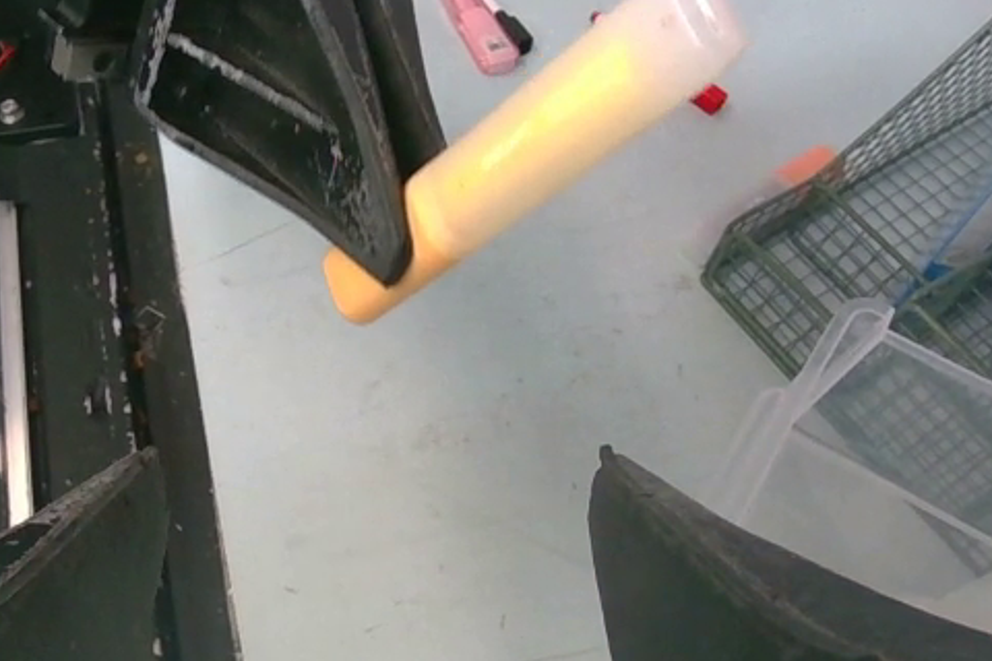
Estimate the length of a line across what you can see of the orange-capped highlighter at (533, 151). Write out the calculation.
Physical size ≈ 2.1 cm
Opposite edges: (498, 108), (562, 186)
Size in the image = √((562 − 498)² + (186 − 108)²) = 101 px
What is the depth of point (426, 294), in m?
0.477
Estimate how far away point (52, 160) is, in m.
0.506
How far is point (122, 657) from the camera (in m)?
0.123
